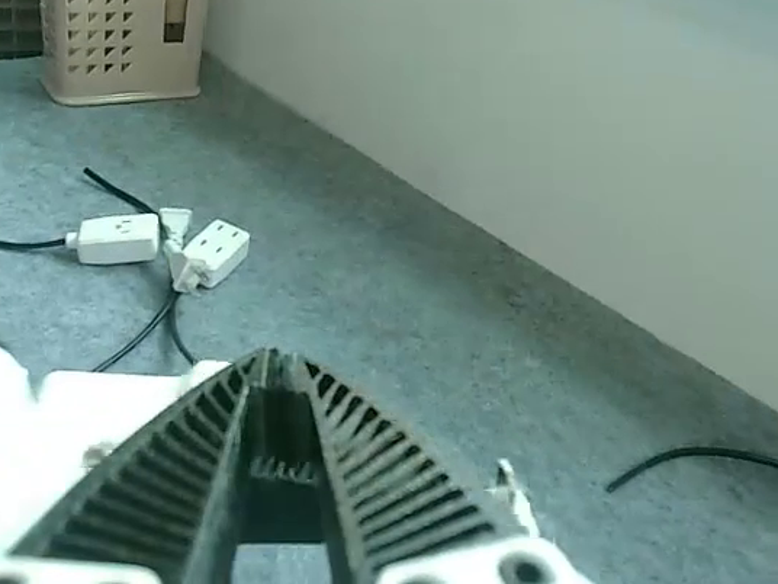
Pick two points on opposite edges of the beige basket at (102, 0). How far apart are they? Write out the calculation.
Physical size: about 18.3 cm
Opposite edges: (41, 0), (206, 0)
Size in pixels = 206 - 41 = 165 px
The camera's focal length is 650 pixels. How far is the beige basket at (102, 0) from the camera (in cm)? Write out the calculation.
Depth = focal length * physical size / size in pixels = 650 * 18.3 / 165 = 72.1 cm
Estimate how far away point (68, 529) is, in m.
0.080
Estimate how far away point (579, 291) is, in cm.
61.3
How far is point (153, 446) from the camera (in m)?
0.096
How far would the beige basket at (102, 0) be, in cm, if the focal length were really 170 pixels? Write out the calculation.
Depth = focal length * physical size / size in pixels = 170 * 18.3 / 165 = 18.9 cm
